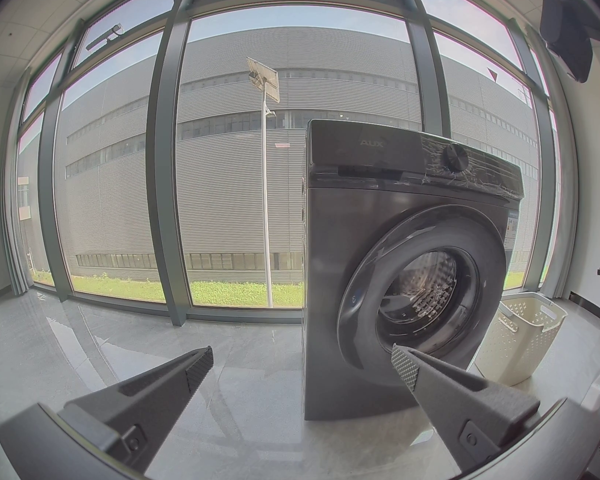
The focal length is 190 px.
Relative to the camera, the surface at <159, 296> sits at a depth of 107.2 cm.
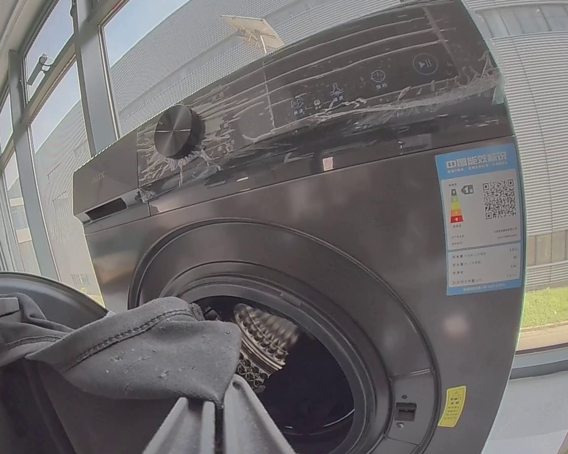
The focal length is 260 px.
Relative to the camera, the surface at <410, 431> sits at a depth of 23.4 cm.
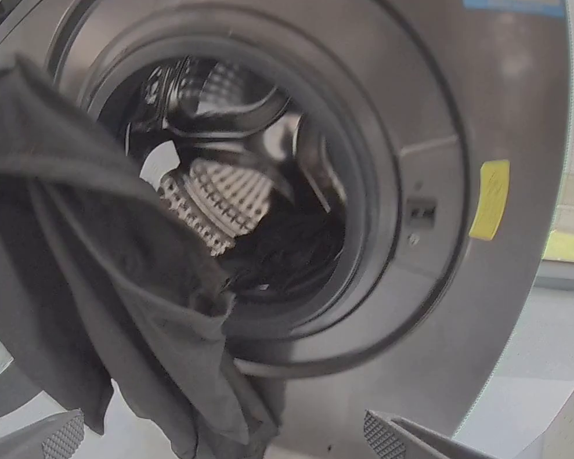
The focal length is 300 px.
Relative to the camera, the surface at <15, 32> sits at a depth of 21.5 cm.
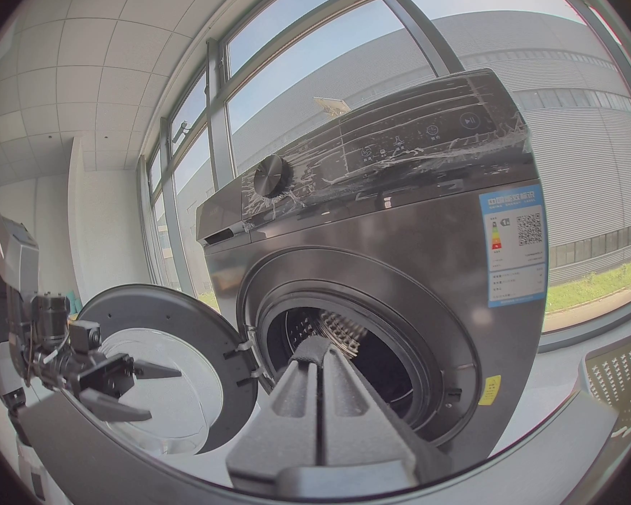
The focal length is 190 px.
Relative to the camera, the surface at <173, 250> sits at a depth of 202.6 cm.
